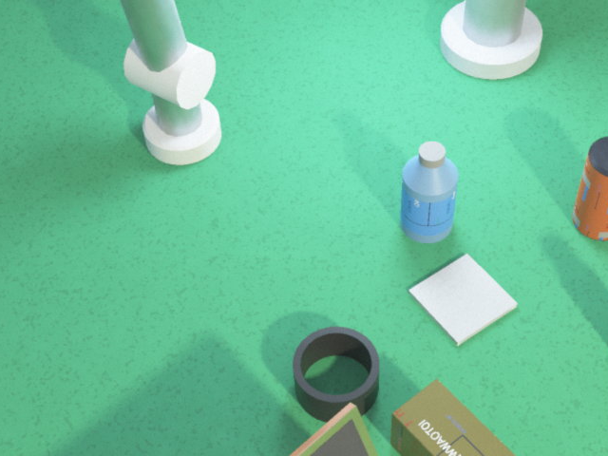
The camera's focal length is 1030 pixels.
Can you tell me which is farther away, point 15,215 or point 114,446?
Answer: point 15,215
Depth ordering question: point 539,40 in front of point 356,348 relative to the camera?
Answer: Nope
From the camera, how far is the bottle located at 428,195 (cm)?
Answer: 117.5
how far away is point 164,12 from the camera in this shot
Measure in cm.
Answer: 116.0
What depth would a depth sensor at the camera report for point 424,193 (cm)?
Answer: 117.5
